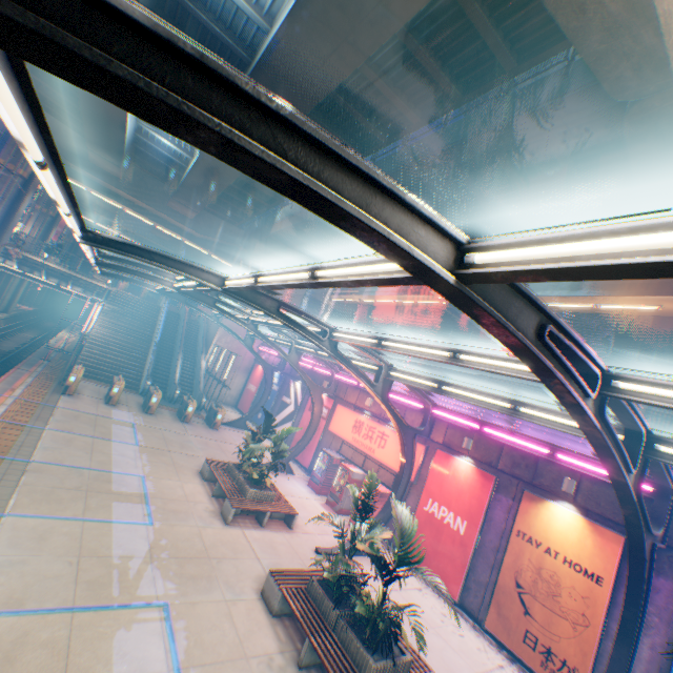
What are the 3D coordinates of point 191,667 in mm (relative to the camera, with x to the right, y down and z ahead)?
(-2548, 5828, 5930)

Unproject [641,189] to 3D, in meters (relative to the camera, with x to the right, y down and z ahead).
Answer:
(8.23, -3.95, 9.07)

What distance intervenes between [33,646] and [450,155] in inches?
706

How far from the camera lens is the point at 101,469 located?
11297mm

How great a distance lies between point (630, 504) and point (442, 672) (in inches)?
239

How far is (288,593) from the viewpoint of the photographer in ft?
26.0

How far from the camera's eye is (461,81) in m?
10.4

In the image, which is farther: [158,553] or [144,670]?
[158,553]

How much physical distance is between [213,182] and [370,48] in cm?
1392

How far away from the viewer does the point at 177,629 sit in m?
6.54

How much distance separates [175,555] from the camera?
855cm

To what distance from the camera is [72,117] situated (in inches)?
893

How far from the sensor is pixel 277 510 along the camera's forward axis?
39.2 ft

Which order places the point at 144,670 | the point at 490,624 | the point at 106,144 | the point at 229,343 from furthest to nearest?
the point at 229,343
the point at 106,144
the point at 490,624
the point at 144,670

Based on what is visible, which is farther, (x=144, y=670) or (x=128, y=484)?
(x=128, y=484)

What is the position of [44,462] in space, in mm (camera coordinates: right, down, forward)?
(-9038, 3892, 10422)

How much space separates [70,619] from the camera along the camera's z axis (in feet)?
19.4

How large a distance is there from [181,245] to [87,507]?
122ft

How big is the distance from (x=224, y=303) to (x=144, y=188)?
17404mm

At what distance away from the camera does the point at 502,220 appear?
15078 millimetres

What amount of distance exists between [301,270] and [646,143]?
9.38 meters

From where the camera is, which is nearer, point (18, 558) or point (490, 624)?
point (18, 558)

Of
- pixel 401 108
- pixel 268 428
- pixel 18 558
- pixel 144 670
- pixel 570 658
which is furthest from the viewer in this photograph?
pixel 268 428
